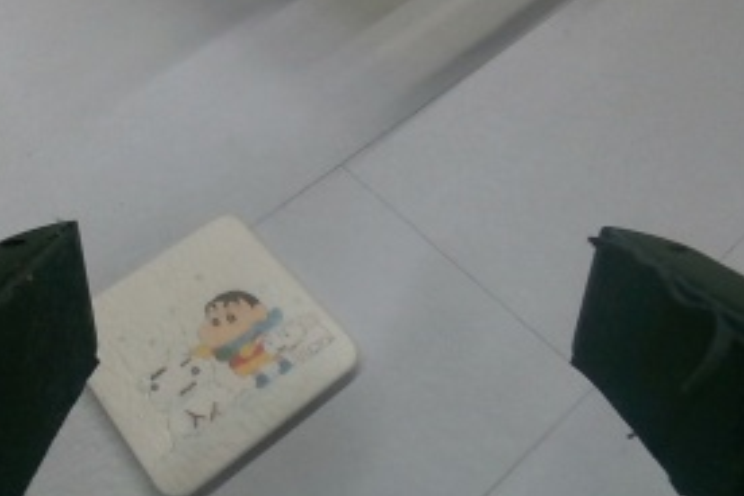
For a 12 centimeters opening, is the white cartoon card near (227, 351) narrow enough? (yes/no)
Yes.
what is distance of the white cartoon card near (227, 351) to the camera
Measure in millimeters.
Approximately 145 millimeters.
